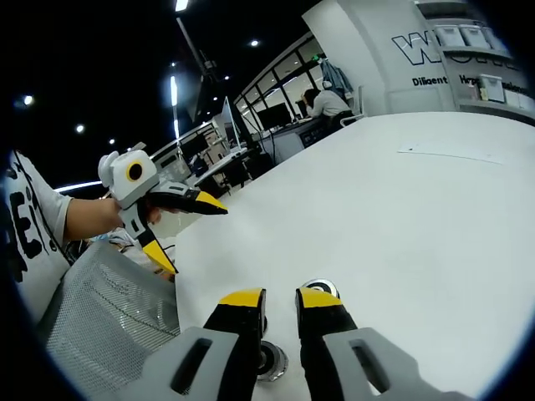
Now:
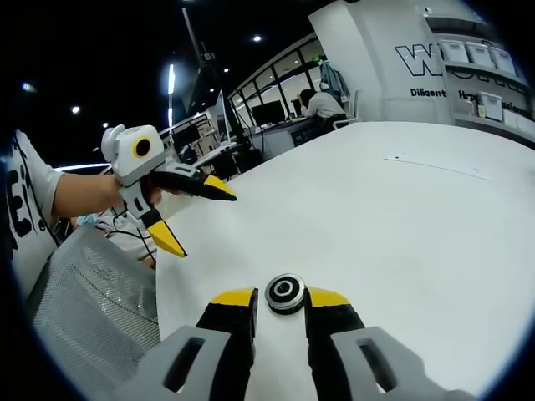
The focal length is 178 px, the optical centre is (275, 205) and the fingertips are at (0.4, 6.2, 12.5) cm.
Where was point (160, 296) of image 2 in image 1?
[179, 307]
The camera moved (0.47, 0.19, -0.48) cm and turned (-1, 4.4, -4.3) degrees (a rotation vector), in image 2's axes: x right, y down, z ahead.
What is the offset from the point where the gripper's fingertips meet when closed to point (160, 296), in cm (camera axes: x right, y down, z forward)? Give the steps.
In image 1: (179, 307)
Lens distortion: too large to triangulate
Depth by eye ≈ 21.9 cm
Right of the camera ≈ -19.0 cm
Down from the camera ≈ 15.0 cm
From the fingertips = (right, down, depth) − fingertips = (-19.0, 15.0, 21.9) − (0.4, 6.2, 12.5) = (-19.4, 8.8, 9.4) cm
Between the fingers? no
